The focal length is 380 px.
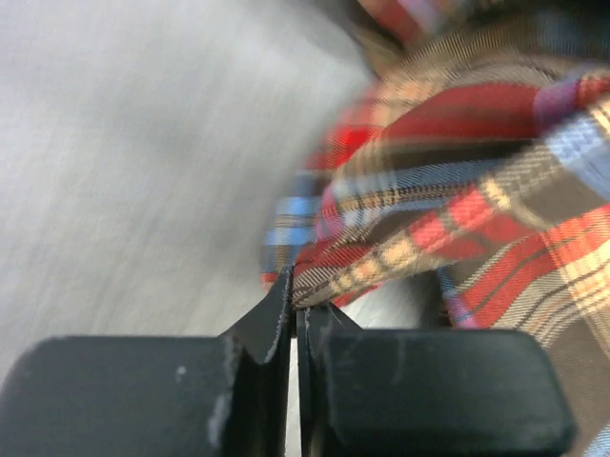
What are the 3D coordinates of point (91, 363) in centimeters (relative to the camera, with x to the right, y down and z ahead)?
(-1.9, 1.2, 3.2)

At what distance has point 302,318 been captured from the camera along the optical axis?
9.7cm

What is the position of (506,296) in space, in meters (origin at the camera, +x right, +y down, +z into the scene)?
(0.076, 0.025, 0.140)

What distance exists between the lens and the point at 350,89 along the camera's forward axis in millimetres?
164

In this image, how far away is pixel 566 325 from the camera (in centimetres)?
14.1

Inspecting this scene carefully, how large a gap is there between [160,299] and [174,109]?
92 millimetres

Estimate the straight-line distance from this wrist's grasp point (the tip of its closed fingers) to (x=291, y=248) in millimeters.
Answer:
15

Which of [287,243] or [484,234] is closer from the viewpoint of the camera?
[484,234]

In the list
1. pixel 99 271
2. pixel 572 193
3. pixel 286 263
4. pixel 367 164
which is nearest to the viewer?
pixel 572 193

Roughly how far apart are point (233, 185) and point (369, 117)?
68 millimetres

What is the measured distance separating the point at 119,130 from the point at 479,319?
17.2 centimetres

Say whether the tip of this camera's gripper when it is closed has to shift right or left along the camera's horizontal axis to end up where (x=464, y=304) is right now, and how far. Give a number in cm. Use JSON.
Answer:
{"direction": "right", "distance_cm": 6.4}

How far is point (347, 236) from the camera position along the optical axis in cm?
12.1

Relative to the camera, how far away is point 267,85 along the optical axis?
0.537ft

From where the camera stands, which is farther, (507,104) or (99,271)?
(99,271)

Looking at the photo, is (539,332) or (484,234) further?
(539,332)

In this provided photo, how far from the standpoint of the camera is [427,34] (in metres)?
0.15

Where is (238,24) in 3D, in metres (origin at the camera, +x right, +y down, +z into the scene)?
(-0.029, -0.088, 0.158)

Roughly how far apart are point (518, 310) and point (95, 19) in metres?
0.21

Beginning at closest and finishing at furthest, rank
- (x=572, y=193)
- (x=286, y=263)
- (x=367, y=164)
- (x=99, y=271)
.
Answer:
(x=572, y=193)
(x=367, y=164)
(x=286, y=263)
(x=99, y=271)

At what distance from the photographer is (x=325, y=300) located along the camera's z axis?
0.347 ft

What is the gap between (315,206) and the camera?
0.15 meters

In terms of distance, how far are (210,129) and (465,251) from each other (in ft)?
0.41

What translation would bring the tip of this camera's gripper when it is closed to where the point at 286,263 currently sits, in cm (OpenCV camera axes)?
(-0.5, -0.4, 1.0)

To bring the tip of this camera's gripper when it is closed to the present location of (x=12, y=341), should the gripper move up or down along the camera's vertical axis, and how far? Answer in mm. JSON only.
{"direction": "down", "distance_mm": 40}

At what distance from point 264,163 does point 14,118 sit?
0.12 m

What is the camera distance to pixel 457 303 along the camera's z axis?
14.4 cm
